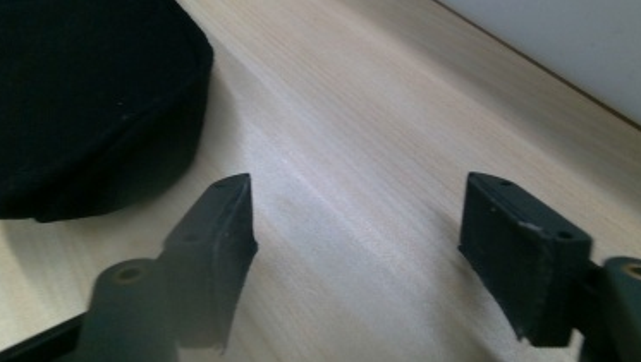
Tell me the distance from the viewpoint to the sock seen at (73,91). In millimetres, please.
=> The camera is 145 mm from the sock seen at (73,91).
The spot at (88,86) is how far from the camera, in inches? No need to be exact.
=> 6 in or so.
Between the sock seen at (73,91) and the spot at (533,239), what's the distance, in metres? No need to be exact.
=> Estimated: 0.16 m.
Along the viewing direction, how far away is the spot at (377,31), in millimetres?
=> The spot at (377,31) sits about 153 mm away.
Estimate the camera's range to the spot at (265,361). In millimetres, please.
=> Close to 102 mm.
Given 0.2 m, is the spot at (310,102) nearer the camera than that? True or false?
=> True.
